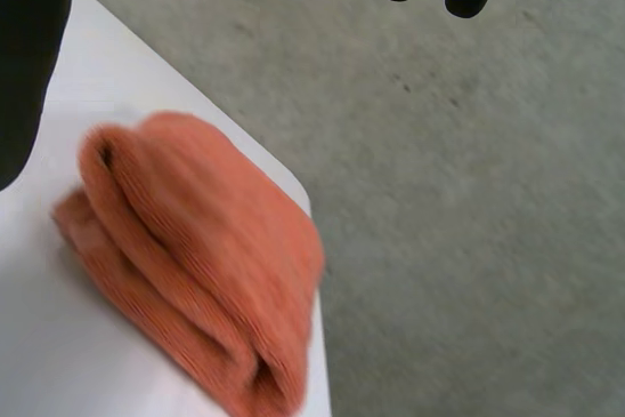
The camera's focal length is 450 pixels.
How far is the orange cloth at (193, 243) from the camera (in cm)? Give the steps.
Real size: about 18.1 cm
Edges: (84, 139), (306, 352)
Size in pixels = sqrt((306 - 84)^2 + (352 - 139)^2) = 308 px
Depth = focal length * real size / size in pixels = 450 * 18.1 / 308 = 26.4 cm
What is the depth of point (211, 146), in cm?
36.3
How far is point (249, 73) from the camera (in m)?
0.65
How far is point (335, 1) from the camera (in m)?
0.61
